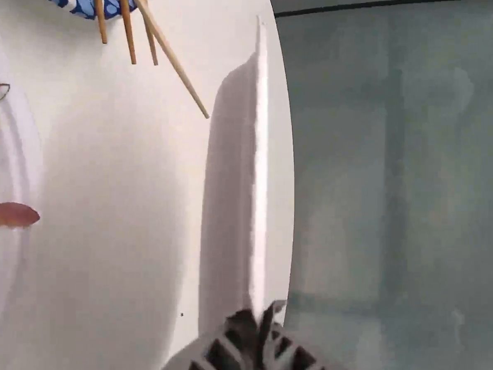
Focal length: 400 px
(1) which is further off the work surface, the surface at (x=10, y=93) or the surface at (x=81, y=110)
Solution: The surface at (x=10, y=93) is higher.
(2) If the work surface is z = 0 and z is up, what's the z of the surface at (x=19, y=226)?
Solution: It's 1.9 centimeters up.
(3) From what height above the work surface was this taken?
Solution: It's 22.1 centimeters up.
